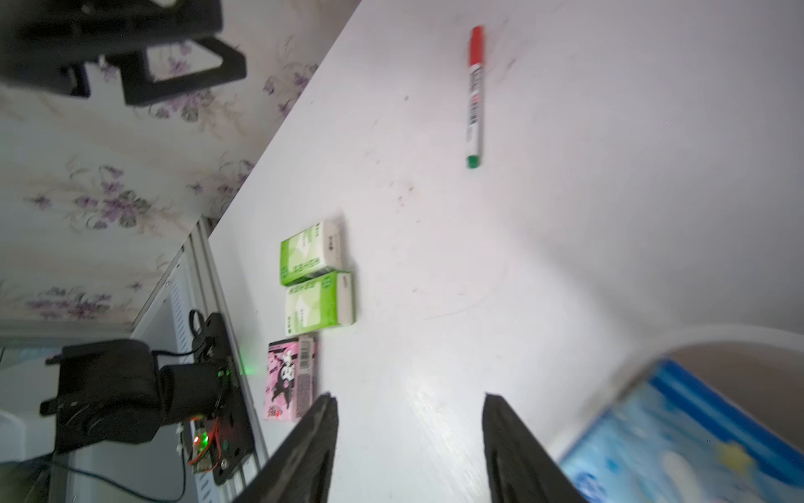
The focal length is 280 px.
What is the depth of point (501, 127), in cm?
24.7
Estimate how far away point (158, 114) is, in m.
0.411
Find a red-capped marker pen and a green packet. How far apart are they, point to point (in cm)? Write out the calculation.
Red-capped marker pen: at (475, 44), depth ~ 27.2 cm
Green packet: at (319, 299), depth ~ 27.8 cm
Offset in the image plane ~ 27.6 cm
Depth offset = 27.8 - 27.2 = 0.6 cm
Total distance = sqrt(offset in the image plane**2 + depth offset**2) = sqrt(27.6**2 + 0.6**2) = 27.6 cm
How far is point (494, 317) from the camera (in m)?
0.216
